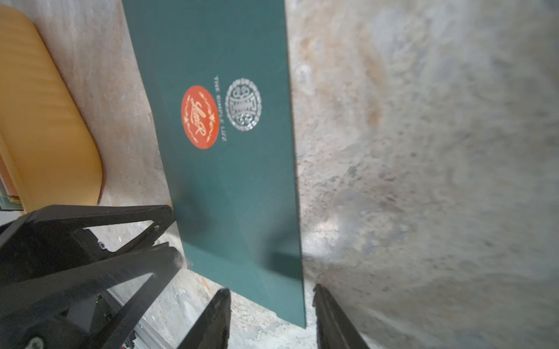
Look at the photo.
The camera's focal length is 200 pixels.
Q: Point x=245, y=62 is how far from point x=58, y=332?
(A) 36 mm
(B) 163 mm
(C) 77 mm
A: (B)
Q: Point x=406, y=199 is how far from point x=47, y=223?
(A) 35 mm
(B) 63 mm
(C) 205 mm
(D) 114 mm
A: (C)
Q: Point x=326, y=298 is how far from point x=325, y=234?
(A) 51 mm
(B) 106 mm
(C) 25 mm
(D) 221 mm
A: (C)
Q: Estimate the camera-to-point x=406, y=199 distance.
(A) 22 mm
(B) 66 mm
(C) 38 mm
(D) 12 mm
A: (B)
